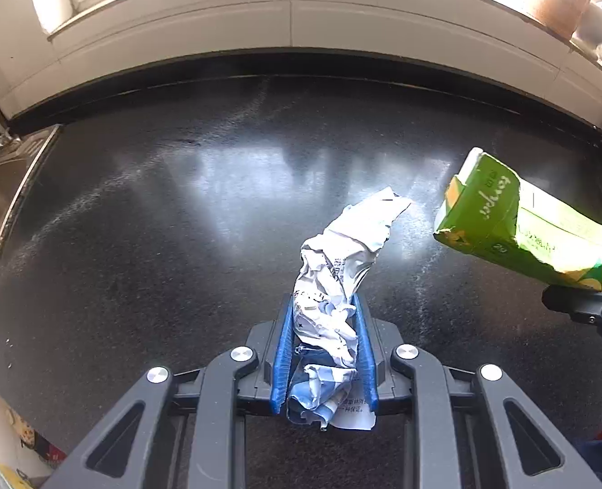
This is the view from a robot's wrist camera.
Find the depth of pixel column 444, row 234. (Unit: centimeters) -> It's 11.6 centimeters away.
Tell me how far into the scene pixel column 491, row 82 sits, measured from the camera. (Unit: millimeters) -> About 305 millimeters from the camera.
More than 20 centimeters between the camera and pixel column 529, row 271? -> No
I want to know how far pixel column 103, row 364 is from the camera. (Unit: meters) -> Depth: 0.185 meters.
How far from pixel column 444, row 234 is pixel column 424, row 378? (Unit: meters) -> Roughly 0.073 meters.
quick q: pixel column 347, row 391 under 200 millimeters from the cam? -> Yes
